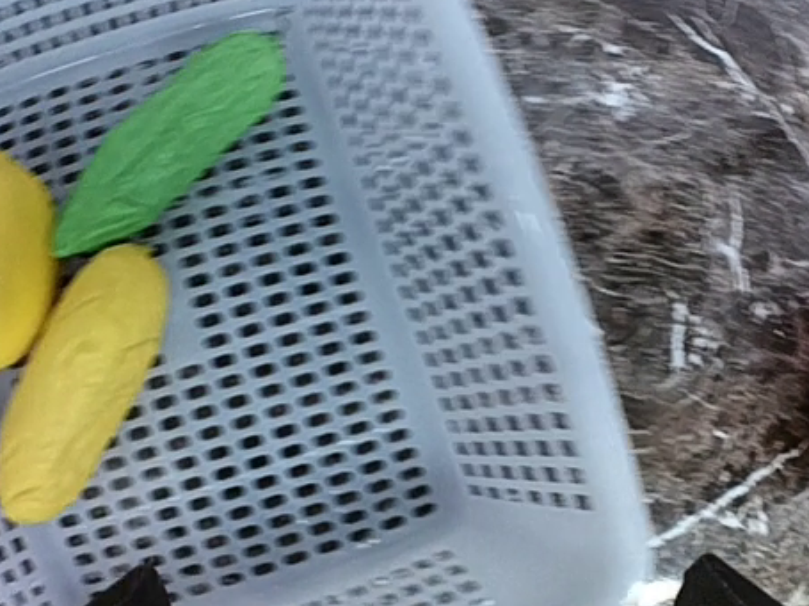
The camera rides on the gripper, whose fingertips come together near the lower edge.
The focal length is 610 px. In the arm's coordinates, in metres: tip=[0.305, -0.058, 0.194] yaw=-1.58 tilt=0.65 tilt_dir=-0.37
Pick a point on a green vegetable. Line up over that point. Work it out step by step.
Green vegetable: pixel (153, 155)
Spot straight below the gripper: (321, 475)
Gap right in the picture ≈ -0.074 m
Gap up in the picture ≈ 0.130 m
Picture right, in the arm's axes = (cos(yaw), sin(yaw)) = (cos(-1.58), sin(-1.58)) = (-0.009, -1.000)
Picture up, in the arm's axes = (-sin(yaw), cos(yaw)) = (1.000, -0.009)
Move = gap right × picture right + gap up × picture up = -0.074 × (-0.009, -1.000) + 0.130 × (1.000, -0.009) = (0.131, 0.073) m
New position = tip + move = (0.305, -0.058) + (0.131, 0.073) = (0.436, 0.015) m
Distance to move = √(0.131² + 0.073²) = 0.150 m
Already lined up (within 0.02 m)? 0.150 ≥ 0.02, so no
